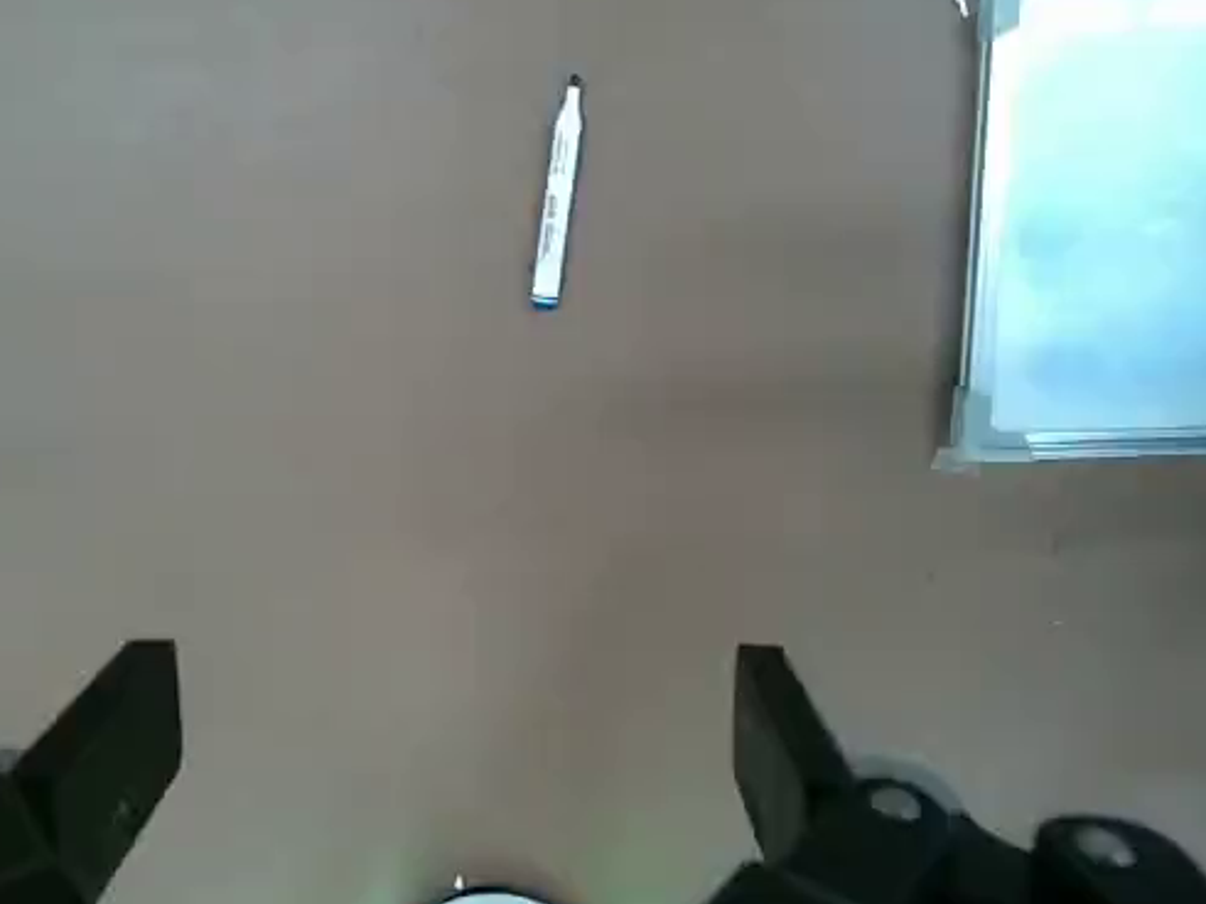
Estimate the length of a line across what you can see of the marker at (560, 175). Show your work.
Real size: about 13.7 cm
Edge pixels: (543, 309), (574, 77)
Size in pixels = sqrt((574 - 543)^2 + (309 - 77)^2) = 234 px
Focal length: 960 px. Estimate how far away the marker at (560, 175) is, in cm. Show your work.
Distance = focal length * real size / size in pixels = 960 * 13.7 / 234 = 56.2 cm
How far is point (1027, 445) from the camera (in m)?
0.58
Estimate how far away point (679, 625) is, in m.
0.62
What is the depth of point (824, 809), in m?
0.10
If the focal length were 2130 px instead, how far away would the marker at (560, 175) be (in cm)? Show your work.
Distance = focal length * real size / size in pixels = 2130 * 13.7 / 234 = 124.7 cm
